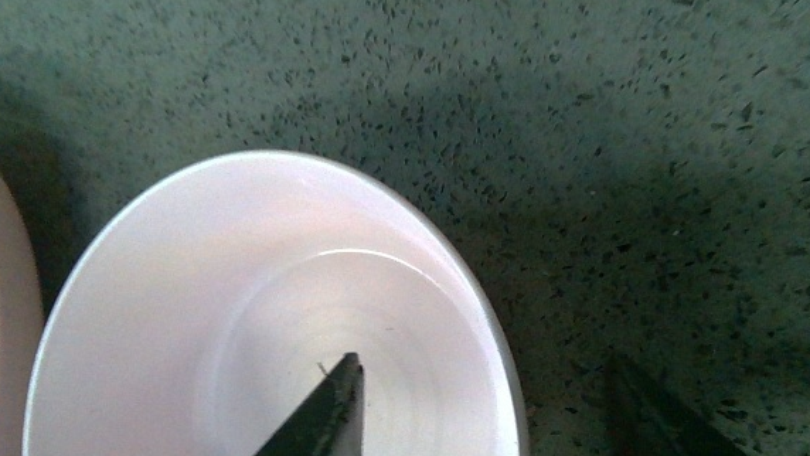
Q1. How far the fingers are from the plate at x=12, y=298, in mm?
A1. About 161 millimeters.

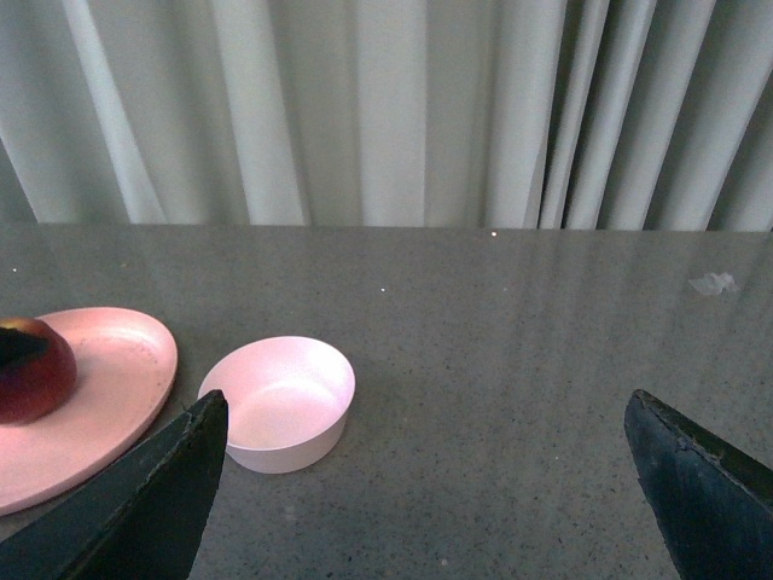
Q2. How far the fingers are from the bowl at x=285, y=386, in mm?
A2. About 361 millimeters.

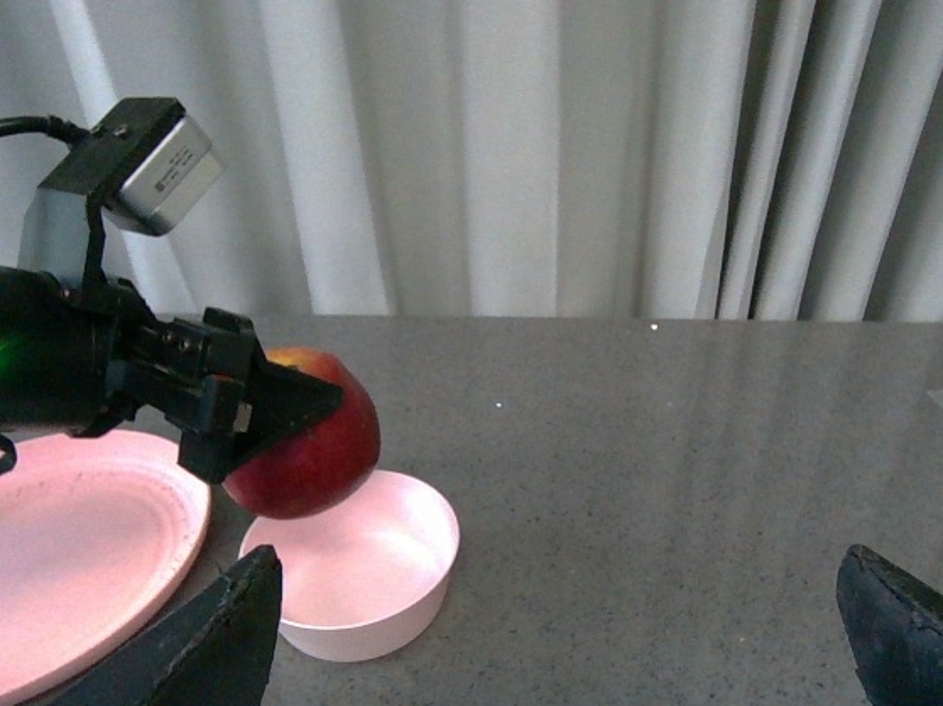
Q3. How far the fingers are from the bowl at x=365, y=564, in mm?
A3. About 345 millimeters.

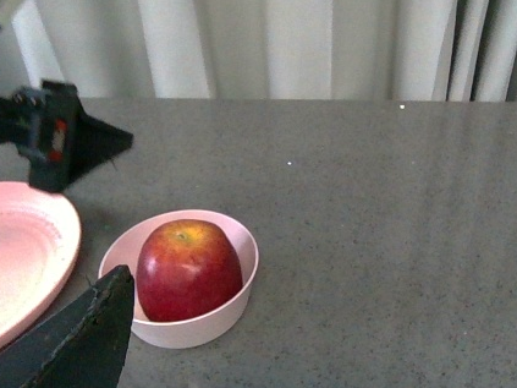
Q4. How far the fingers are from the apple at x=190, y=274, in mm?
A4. About 256 millimeters.

